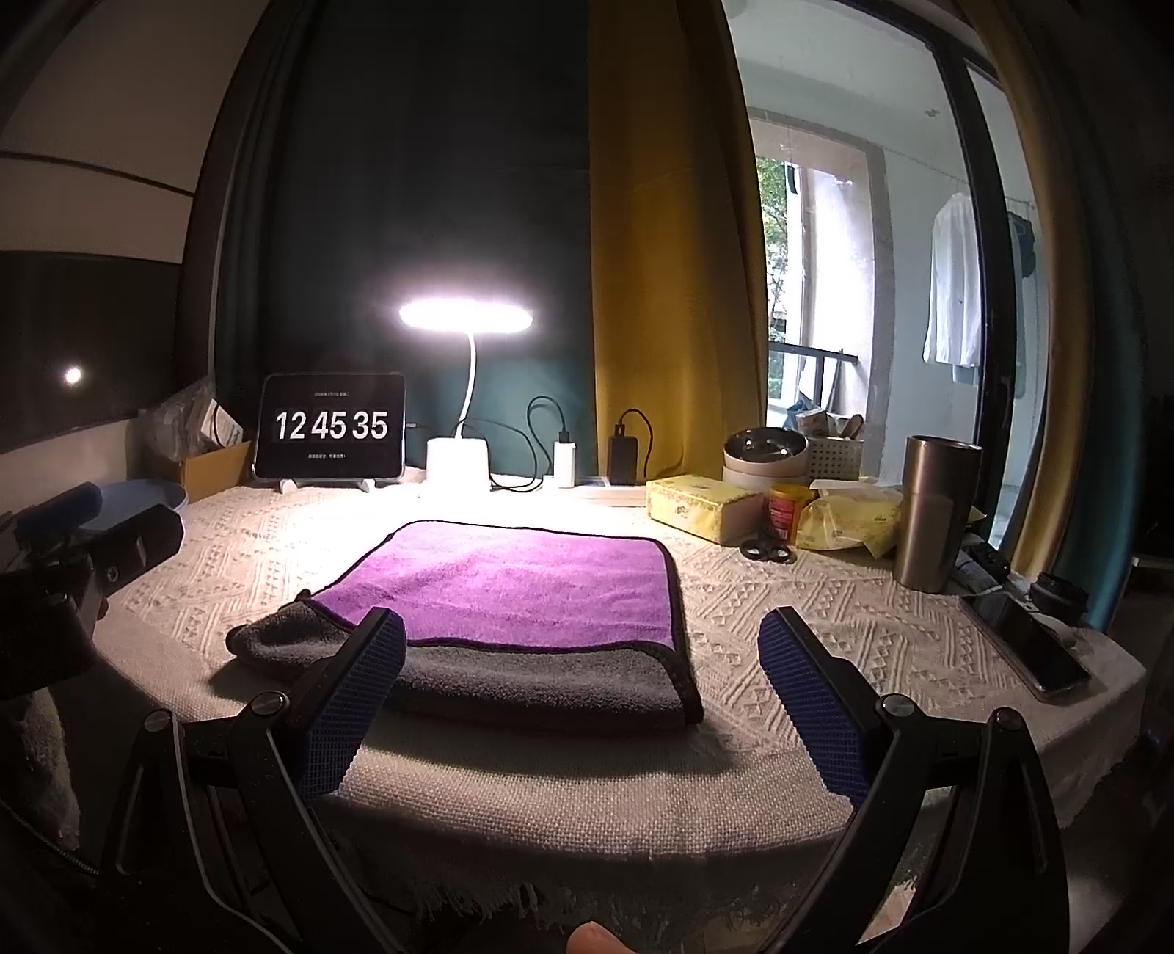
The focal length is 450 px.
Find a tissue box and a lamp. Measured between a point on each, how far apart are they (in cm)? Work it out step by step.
Tissue box: at (706, 508), depth: about 49.7 cm
Lamp: at (458, 461), depth: about 63.8 cm
Offset in the image plane: about 32.4 cm
Depth offset = 63.8 - 49.7 = 14.1 cm
Straight-line distance = sqrt(offset in the image plane^2 + depth offset^2) = sqrt(32.4^2 + 14.1^2) = 35.3 cm
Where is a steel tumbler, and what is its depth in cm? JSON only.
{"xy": [939, 468], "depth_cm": 32.8}
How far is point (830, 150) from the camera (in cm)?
168.7
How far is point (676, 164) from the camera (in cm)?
53.3
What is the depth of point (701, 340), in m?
0.609
